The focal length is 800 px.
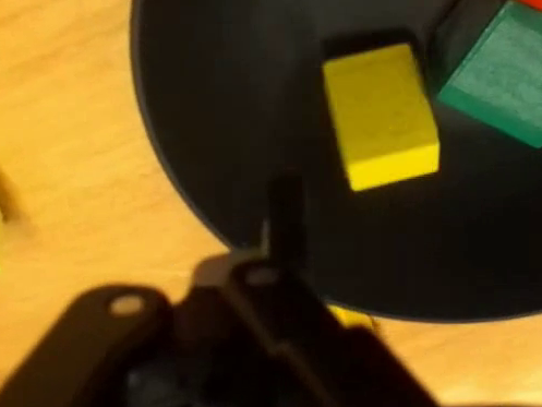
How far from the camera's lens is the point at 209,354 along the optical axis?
10.9cm

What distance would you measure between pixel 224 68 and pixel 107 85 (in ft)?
0.179

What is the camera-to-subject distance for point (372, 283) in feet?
0.838

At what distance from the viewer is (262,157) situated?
0.829 feet

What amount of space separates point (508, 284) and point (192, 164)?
0.355ft

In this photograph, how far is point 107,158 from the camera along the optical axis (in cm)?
29.1

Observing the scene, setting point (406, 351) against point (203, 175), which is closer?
point (203, 175)

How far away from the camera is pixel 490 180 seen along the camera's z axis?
26.7 cm

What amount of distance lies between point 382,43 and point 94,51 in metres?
0.093

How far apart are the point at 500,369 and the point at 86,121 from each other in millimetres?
198

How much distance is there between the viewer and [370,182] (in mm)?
242

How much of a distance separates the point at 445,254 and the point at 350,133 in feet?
0.183

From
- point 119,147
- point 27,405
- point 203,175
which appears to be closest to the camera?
point 27,405

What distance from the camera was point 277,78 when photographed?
253mm

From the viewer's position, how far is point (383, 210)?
0.880 ft

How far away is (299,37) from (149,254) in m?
0.112

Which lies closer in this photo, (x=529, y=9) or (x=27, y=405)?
(x=27, y=405)

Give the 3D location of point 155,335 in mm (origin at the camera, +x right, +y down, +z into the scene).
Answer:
(-15, 17, 107)

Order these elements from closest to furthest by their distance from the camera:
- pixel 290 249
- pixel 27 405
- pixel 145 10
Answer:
pixel 27 405 < pixel 290 249 < pixel 145 10

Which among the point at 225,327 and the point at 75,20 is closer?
the point at 225,327

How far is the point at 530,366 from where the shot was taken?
336mm

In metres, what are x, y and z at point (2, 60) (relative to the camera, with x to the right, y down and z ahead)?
(-0.088, -0.047, 0.272)

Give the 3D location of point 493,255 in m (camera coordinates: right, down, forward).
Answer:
(0.073, 0.017, 0.258)
